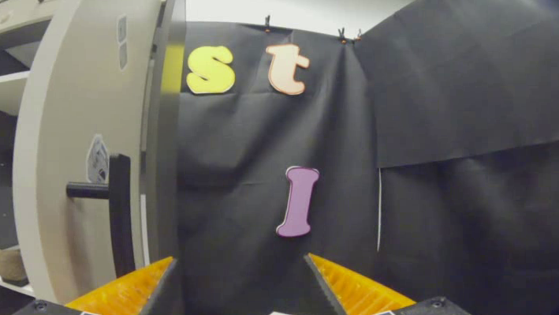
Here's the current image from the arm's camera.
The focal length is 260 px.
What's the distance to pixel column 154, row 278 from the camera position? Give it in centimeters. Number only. 10.9
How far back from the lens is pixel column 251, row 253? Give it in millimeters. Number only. 828
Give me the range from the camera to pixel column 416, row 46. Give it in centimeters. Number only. 74.8
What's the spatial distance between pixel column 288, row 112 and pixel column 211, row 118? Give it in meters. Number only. 0.288
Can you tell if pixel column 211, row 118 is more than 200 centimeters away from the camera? no
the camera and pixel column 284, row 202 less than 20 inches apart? no
